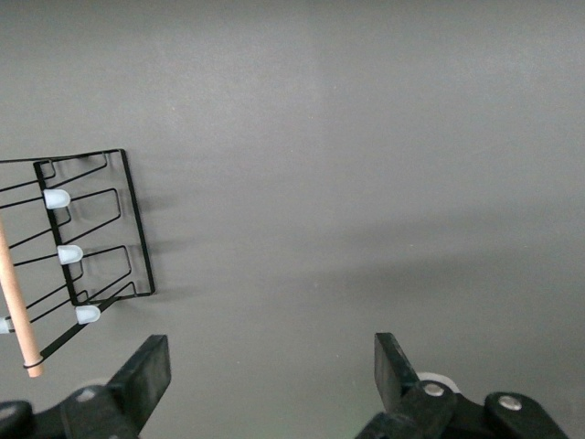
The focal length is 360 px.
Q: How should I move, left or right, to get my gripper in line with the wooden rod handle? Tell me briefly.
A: Left, judging by the image.
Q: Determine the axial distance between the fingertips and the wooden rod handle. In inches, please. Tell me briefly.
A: Roughly 8.1 inches.
